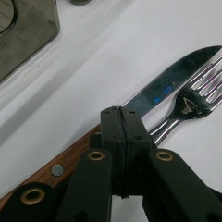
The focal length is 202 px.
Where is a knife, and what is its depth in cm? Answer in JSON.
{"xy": [163, 85], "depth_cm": 13.5}
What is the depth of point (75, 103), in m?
0.130
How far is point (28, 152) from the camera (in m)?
0.115
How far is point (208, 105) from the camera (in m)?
0.133
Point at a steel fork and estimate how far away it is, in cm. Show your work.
Location: (201, 88)
Edges: (190, 80), (216, 106)
Apparent size = sqrt((216 - 190)**2 + (106 - 80)**2) = 37 px
Physical size ~ 2.4 cm
Depth = focal length * physical size / apparent size = 202 * 2.4 / 37 = 13.1 cm
